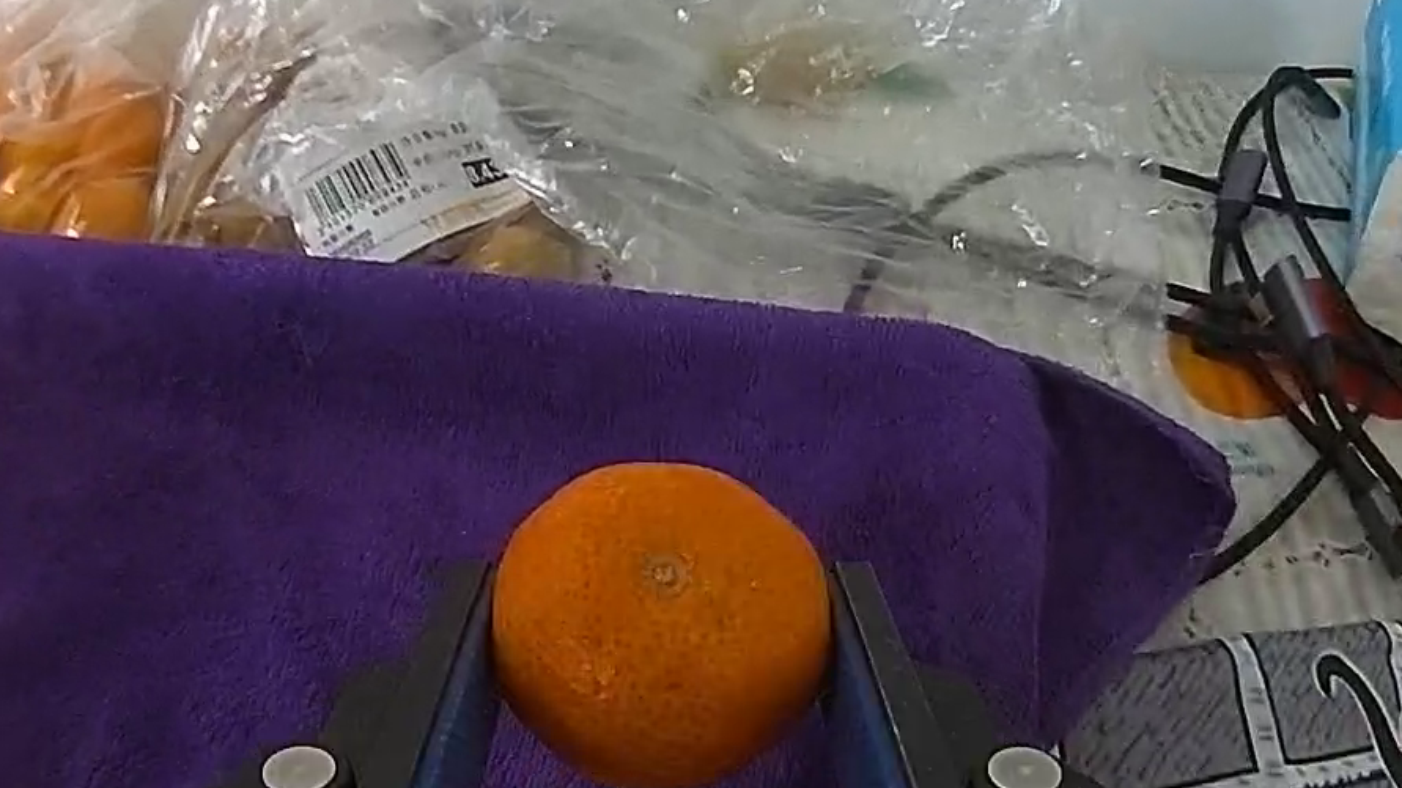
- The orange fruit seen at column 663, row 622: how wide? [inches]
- Width-wise, the orange fruit seen at column 663, row 622 comes in at 1.5 inches.
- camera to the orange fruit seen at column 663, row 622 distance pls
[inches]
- Along the camera's viewing axis, the orange fruit seen at column 663, row 622 is 3.8 inches out.
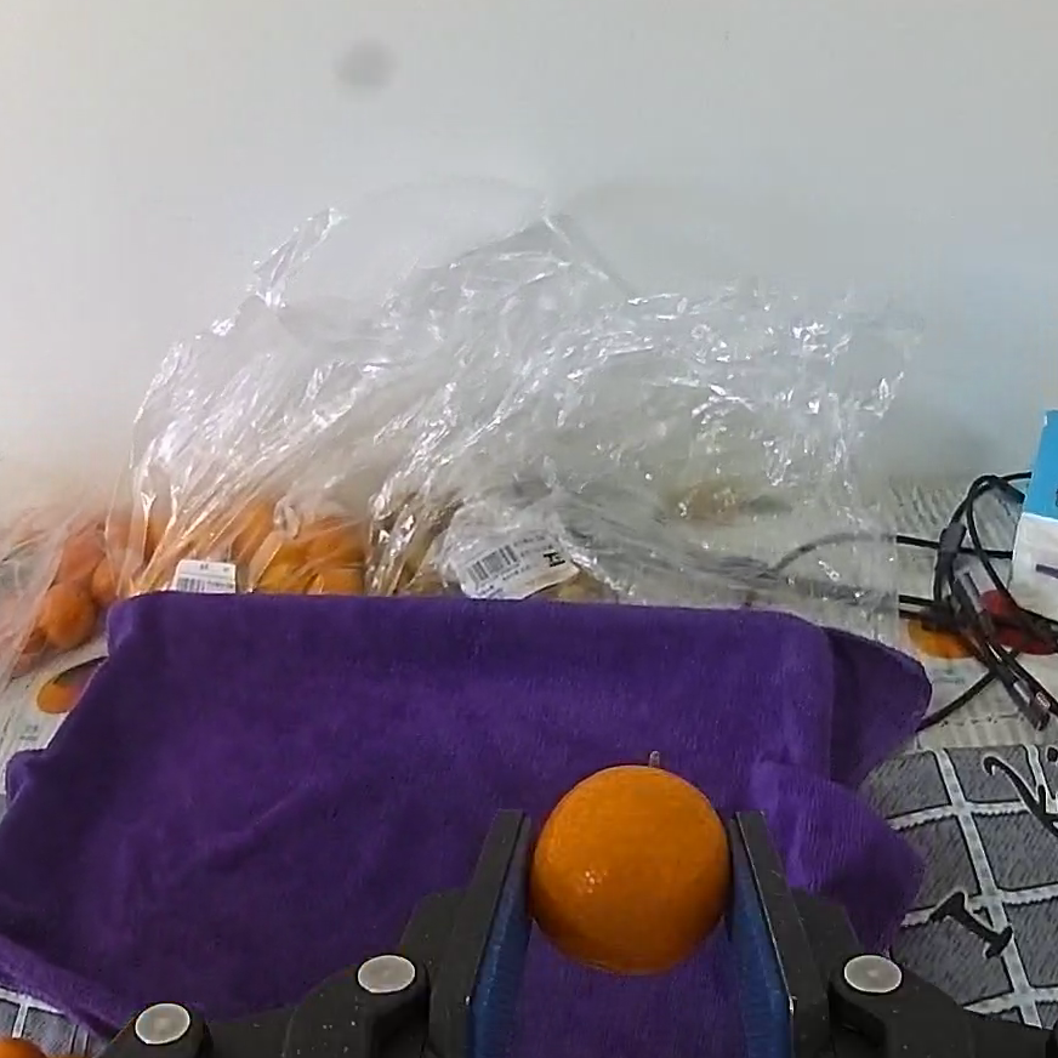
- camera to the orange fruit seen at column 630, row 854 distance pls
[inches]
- Along the camera's viewing axis, the orange fruit seen at column 630, row 854 is 4.0 inches out.
